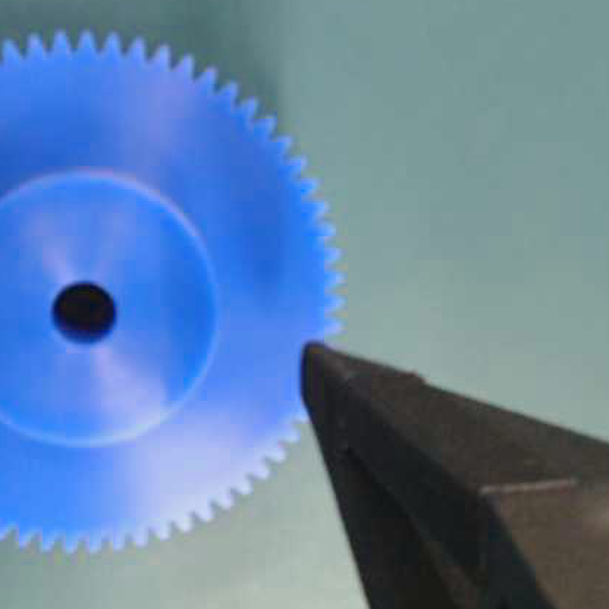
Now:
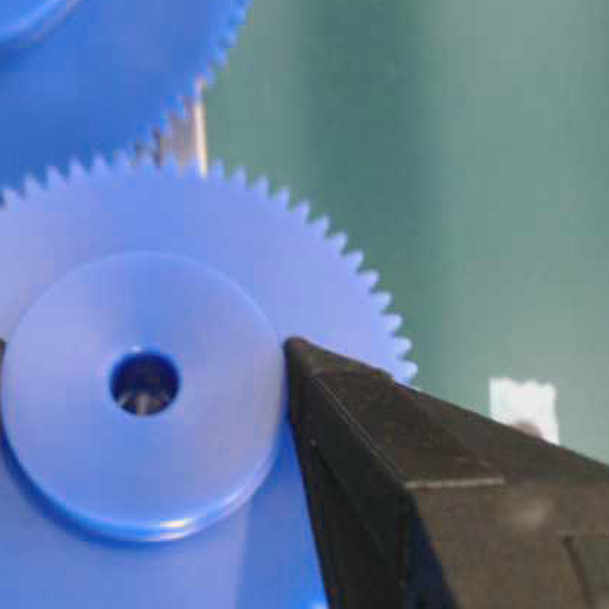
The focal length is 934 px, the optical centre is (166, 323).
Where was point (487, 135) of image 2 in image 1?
out of view
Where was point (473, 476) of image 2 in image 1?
on the gripper
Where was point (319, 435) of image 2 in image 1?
on the gripper
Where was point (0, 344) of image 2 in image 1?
moved
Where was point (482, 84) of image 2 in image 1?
out of view
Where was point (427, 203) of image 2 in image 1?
out of view
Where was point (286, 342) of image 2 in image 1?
moved
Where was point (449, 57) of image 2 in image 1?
out of view
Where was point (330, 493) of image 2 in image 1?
on the gripper
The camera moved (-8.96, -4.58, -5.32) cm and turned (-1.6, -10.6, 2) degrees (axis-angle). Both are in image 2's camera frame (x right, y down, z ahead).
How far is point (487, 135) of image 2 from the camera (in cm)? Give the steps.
Match in image 1: out of view, so can't triangulate
Depth ≈ 22.7 cm
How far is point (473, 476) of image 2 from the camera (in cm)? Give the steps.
Match in image 1: it moves with the camera, so can't triangulate
Depth ≈ 9.8 cm
